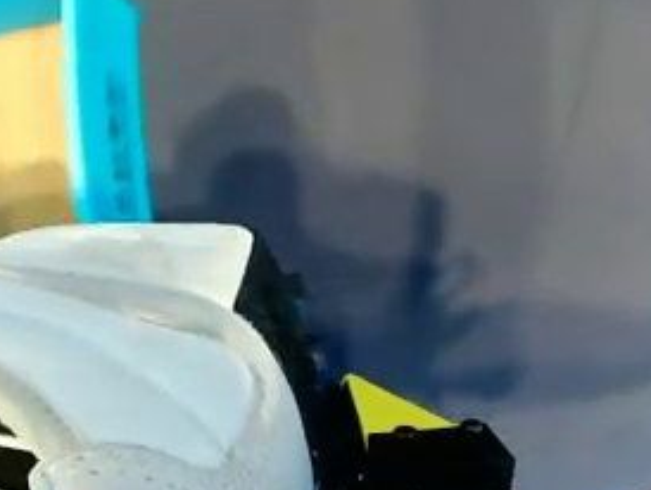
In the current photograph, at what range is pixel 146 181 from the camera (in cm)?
36.7

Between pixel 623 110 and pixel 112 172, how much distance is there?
1.476 ft

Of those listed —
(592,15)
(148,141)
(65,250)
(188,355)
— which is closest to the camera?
(188,355)

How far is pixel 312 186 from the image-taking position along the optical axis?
15.29 inches

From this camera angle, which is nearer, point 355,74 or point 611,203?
point 355,74

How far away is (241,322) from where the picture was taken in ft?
0.318

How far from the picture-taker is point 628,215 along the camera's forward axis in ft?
1.417

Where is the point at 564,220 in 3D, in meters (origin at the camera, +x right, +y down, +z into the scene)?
(0.218, -0.018, 0.422)

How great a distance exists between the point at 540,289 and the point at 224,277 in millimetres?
385

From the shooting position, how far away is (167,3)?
35.2 cm

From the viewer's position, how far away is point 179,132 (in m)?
0.369

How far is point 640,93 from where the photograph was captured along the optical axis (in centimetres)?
41.6

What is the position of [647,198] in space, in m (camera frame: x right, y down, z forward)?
(0.327, -0.037, 0.433)

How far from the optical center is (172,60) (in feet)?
1.181

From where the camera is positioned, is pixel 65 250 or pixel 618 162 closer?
pixel 65 250

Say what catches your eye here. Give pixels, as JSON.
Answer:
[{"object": "white shoe", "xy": [91, 426]}]

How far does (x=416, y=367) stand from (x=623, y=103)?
0.318 meters

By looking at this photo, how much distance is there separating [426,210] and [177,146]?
8.07 inches
